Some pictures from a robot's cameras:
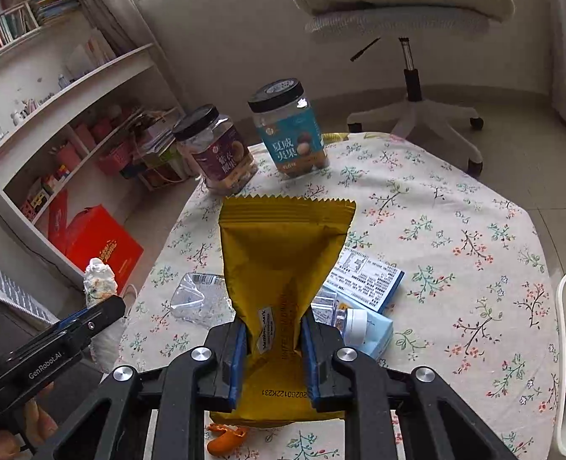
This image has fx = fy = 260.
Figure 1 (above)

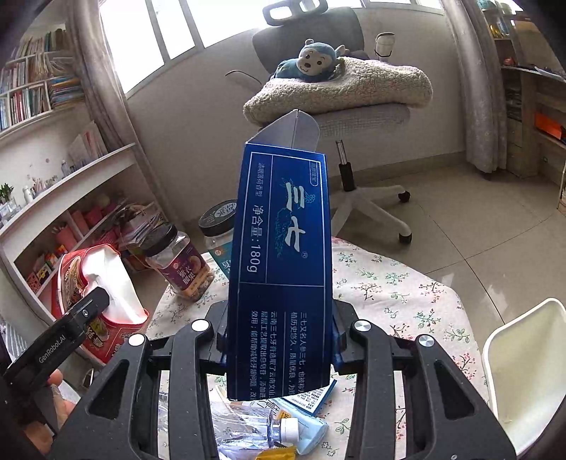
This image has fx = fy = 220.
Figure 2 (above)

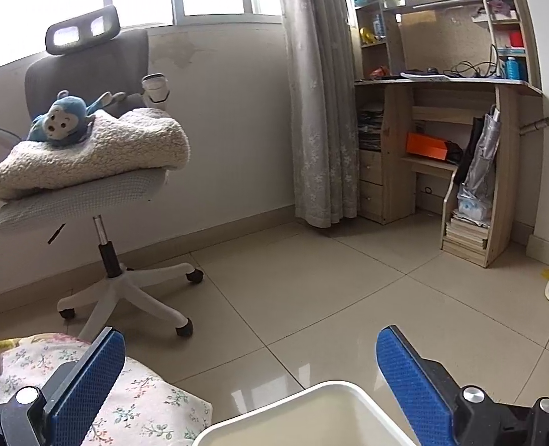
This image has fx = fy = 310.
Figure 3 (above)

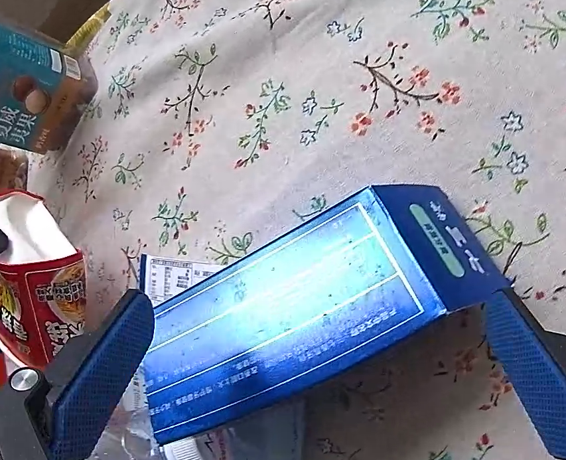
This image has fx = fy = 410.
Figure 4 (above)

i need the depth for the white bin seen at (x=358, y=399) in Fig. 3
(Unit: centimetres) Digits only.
33.0

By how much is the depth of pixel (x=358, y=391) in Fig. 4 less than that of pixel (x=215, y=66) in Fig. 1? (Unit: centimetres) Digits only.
92.7

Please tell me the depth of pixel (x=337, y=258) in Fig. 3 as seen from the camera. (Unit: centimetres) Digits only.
123.3

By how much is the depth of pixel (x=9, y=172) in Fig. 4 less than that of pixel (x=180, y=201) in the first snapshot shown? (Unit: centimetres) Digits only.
78.7

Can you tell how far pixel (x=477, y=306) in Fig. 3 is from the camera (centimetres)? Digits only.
81.8

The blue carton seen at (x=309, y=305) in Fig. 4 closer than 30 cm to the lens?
Yes.

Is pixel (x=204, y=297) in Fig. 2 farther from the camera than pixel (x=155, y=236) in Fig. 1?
No.

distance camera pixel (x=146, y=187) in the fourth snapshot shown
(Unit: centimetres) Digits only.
27.2

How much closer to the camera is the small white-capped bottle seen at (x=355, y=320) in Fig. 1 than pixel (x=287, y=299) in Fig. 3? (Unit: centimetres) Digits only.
81.1

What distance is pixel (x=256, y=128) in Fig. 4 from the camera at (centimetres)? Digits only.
22.4

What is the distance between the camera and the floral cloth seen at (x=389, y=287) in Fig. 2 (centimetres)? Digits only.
34.0

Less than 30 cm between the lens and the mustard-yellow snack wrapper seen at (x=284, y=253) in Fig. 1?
Yes.

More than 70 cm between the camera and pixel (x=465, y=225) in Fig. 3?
Yes.

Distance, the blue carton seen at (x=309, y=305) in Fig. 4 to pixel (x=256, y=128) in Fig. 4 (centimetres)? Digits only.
12.7

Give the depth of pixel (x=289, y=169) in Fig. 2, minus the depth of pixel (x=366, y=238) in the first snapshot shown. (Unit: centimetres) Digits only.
-21.8

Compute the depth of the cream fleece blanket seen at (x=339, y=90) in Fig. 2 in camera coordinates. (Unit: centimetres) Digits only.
44.7

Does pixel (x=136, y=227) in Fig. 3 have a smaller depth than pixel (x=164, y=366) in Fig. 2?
No.

